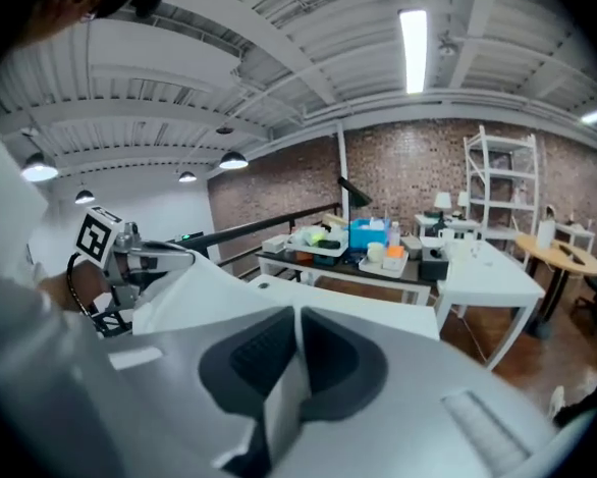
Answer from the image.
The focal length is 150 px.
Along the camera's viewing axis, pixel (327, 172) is 293 cm out.
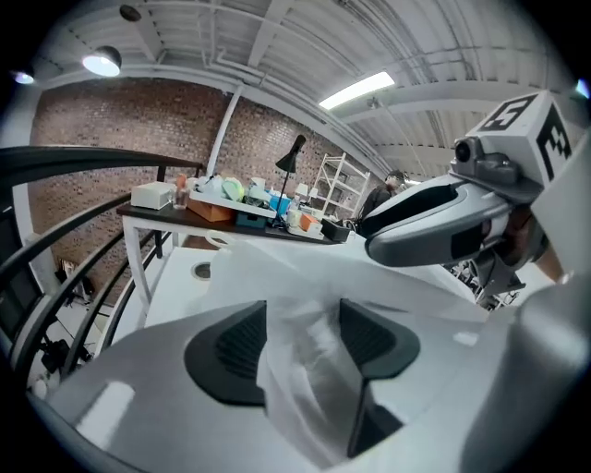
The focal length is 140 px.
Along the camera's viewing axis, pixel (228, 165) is 222 cm out.
